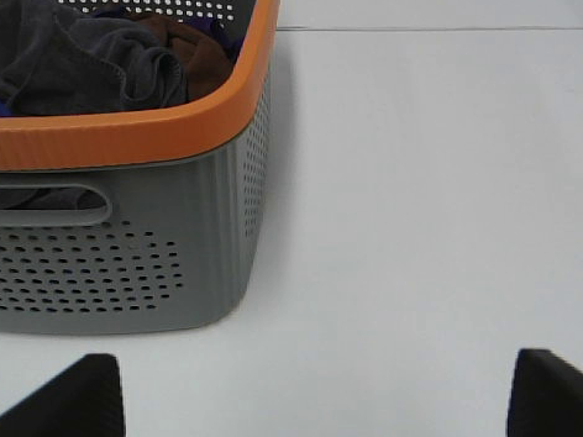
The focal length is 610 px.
Going 70 cm along the direction the fingers point: short of the brown cloth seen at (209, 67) still? -> no
Calculate the gripper-frame translation, excluding approach, that aligns the gripper with the dark grey towel seen at (47, 58). -> left 19.0 cm, up 3.4 cm
does the gripper need to shift right to line up with the grey perforated basket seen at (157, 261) -> no
